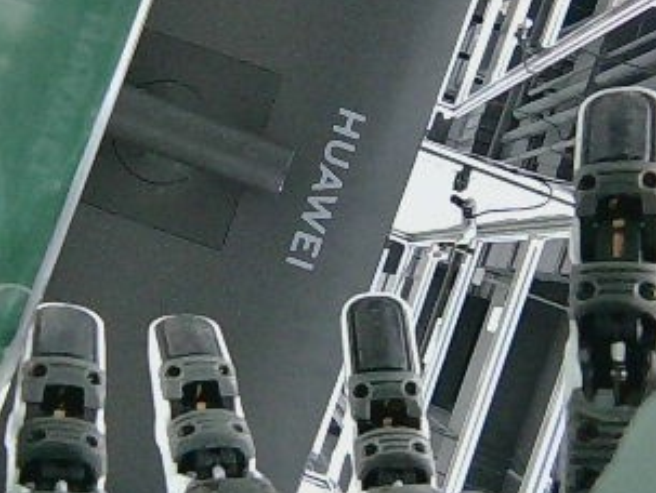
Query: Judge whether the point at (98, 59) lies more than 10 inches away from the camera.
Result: no
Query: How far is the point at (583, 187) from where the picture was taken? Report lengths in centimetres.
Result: 19.3
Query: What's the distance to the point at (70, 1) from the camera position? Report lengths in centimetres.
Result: 15.2
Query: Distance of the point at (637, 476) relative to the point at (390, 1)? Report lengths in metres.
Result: 0.604
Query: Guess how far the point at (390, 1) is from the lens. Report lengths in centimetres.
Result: 65.6
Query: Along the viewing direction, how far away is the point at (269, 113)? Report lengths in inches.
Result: 25.7
